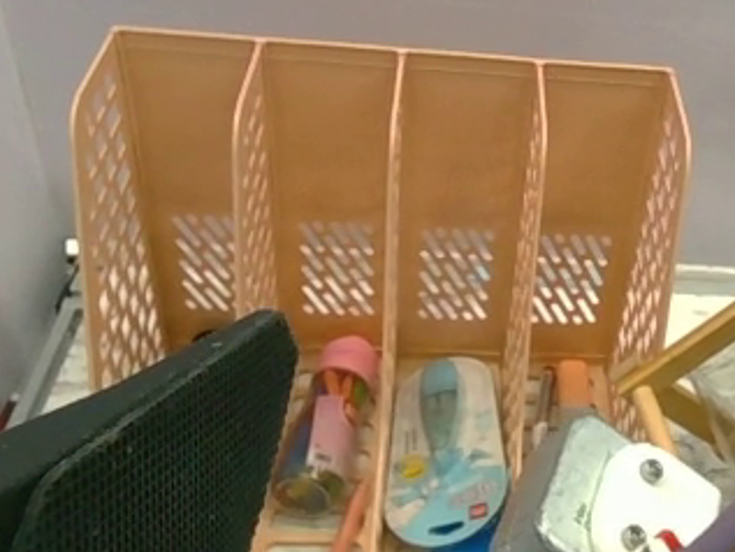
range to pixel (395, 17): 718 mm
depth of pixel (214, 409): 126 mm
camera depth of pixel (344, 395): 698 mm
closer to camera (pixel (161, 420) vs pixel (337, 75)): pixel (161, 420)
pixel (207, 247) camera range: 695 mm
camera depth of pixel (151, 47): 591 mm
